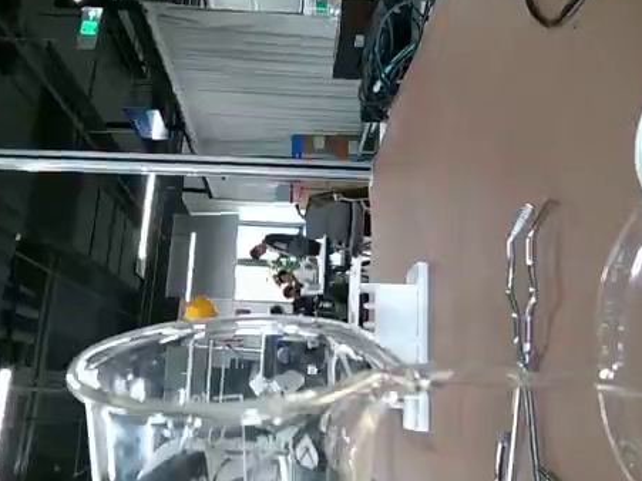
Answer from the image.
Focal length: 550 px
proximity winner pixel <143, 453> vs pixel <488, 81> ... Pixel <143, 453>.
distance camera to pixel <298, 467> ... 9 centimeters.
line length pixel <625, 120> to pixel <237, 322> ... 27 centimeters.
pixel <383, 69> behind pixel <237, 322> (depth) ... 86 centimeters.
pixel <496, 59> vs pixel <625, 120> farther ... Pixel <496, 59>.
pixel <298, 467>–pixel <496, 59> distance ... 51 centimeters.
